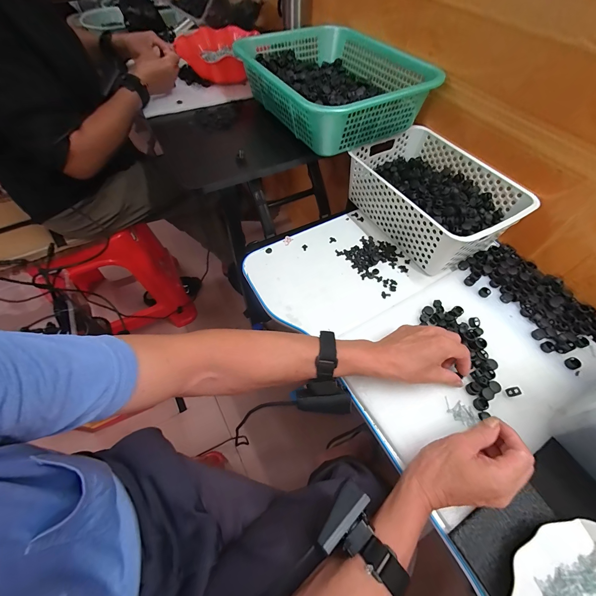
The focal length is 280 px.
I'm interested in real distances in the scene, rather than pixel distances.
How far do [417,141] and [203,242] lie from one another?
0.824m

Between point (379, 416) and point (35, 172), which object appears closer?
point (379, 416)

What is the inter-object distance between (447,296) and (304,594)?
0.445m

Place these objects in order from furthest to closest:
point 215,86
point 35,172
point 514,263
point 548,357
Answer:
point 215,86
point 35,172
point 514,263
point 548,357

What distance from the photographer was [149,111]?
657 mm

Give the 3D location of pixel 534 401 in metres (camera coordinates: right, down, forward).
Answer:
(0.335, 0.147, 0.404)

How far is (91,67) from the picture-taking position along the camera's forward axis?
2.576 feet

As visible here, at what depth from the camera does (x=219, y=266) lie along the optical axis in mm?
1285

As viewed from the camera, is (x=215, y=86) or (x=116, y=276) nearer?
(x=215, y=86)

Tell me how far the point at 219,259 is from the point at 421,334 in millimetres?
1028

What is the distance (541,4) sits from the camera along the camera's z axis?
38.5cm

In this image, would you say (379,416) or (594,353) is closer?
(379,416)

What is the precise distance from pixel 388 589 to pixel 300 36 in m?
0.979

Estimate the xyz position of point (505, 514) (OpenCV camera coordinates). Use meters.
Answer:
(0.238, 0.250, 0.327)

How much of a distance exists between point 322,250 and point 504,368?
36.0 centimetres

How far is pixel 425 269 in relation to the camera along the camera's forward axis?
1.768 feet

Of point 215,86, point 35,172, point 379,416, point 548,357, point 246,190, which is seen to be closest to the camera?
point 379,416

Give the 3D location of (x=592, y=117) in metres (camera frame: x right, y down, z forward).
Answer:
(0.419, -0.256, 0.405)

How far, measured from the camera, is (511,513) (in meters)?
0.327

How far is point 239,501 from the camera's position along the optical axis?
407mm

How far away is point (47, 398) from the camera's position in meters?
0.209

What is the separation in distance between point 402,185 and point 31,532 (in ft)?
2.230

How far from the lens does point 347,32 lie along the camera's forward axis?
654 mm
